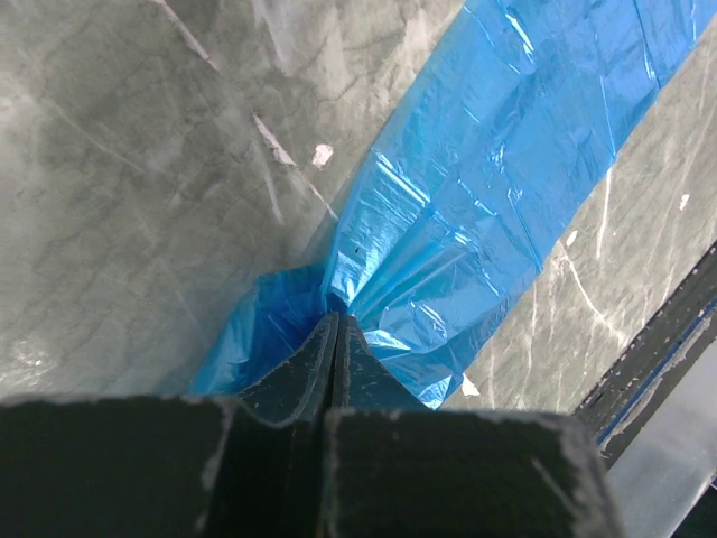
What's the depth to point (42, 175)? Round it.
10 cm
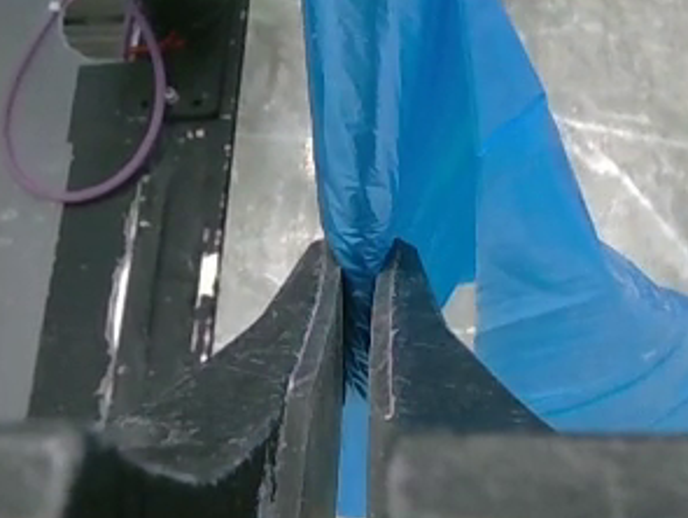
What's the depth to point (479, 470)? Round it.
3 cm
